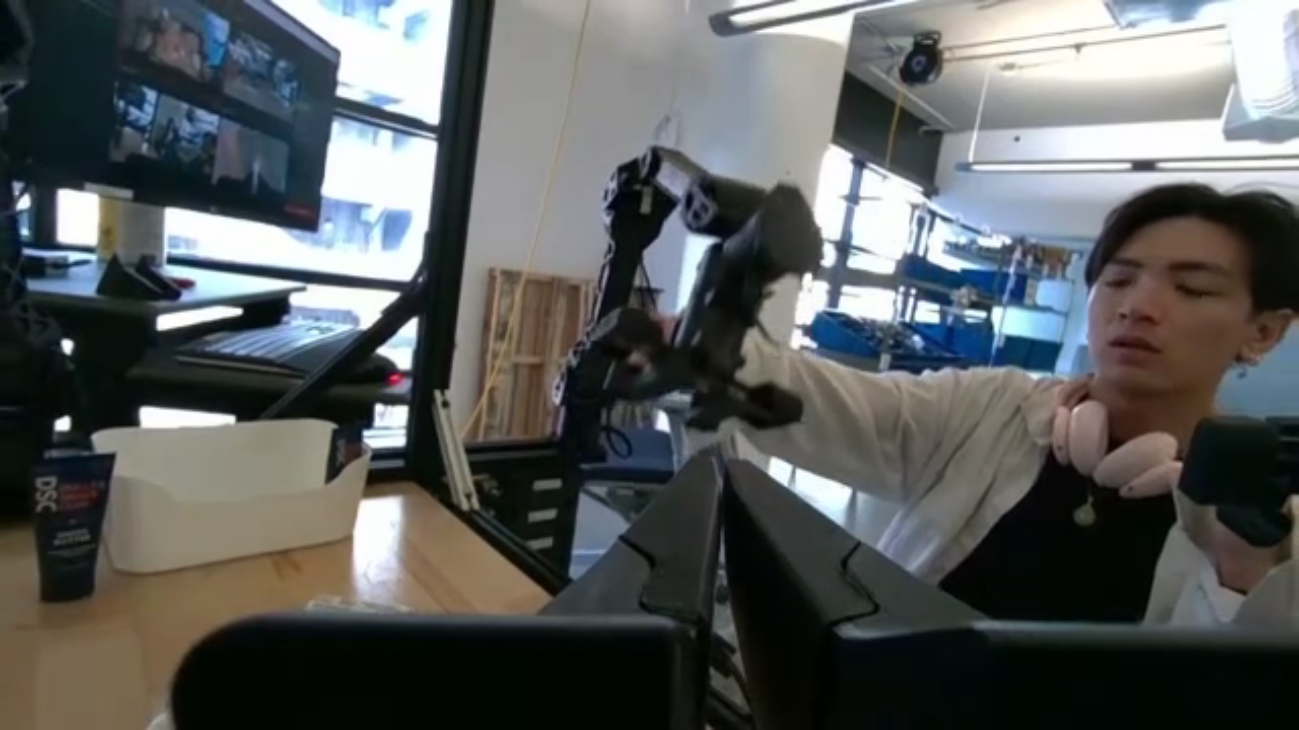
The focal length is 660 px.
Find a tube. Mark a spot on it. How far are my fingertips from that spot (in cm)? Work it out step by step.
Where the fingertips would meet: pixel (716, 486), depth ≈ 11.0 cm
Tube: pixel (70, 477), depth ≈ 44.7 cm
Ahead = object depth - fingertip depth = 44.7 - 11.0 = 33.7 cm
Right of the fingertips ≈ -41.3 cm
Down from the fingertips ≈ 5.4 cm
Straight-line distance = √(ahead² + right² + down²) = √(33.7² + (-41.3)² + 5.4²) = 53.6 cm
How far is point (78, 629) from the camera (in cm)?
42.8
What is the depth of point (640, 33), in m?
3.215
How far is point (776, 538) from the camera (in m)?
0.076
